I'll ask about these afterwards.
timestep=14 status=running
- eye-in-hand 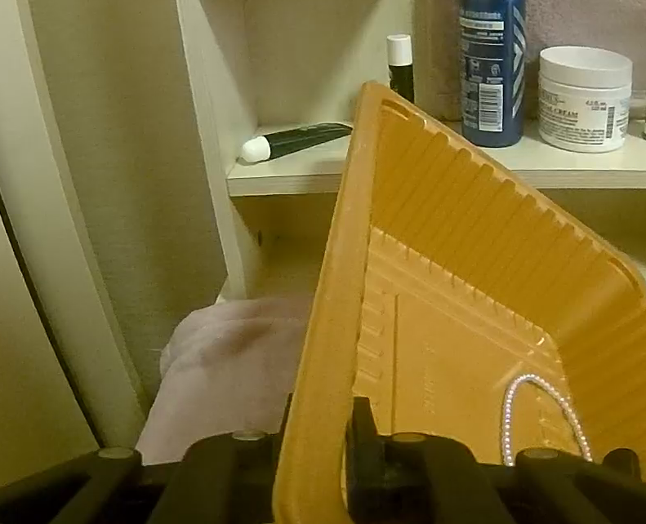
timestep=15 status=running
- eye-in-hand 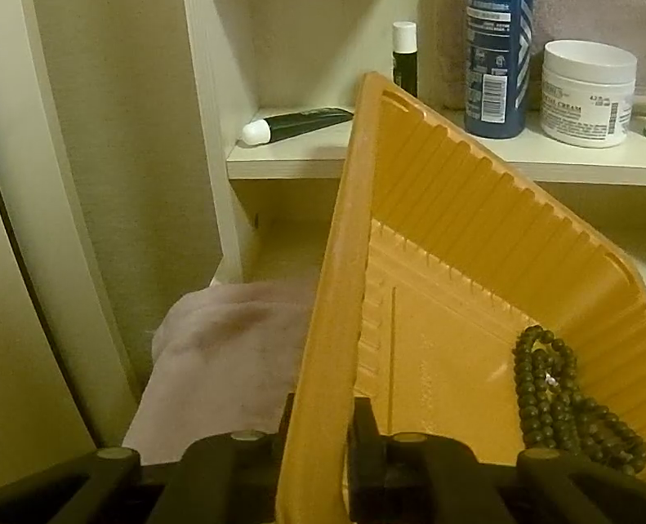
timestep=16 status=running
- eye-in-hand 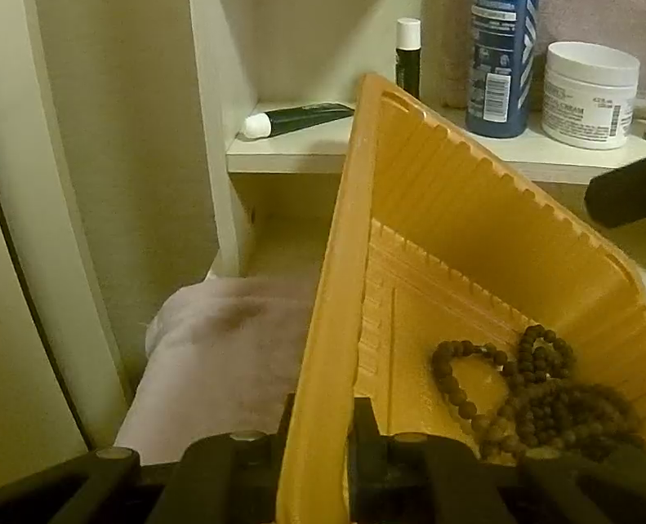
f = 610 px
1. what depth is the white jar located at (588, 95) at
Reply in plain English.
Roughly 34 cm from the viewpoint.
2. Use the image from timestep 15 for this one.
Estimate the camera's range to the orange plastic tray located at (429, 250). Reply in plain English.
Its depth is about 34 cm.
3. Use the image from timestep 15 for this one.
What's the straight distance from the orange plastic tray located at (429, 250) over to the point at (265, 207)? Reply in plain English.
Close to 15 cm.
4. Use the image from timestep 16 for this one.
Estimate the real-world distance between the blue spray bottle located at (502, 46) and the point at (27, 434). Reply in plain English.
It comes to 51 cm.
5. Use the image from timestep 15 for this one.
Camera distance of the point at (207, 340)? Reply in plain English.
Close to 37 cm.
